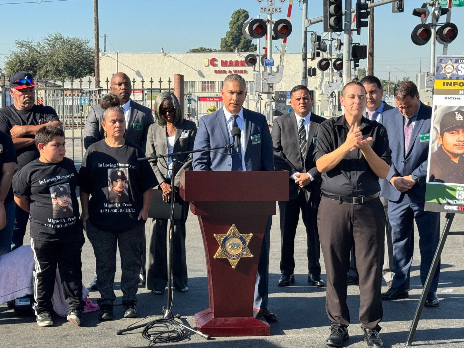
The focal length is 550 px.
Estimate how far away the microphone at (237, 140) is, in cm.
419.1
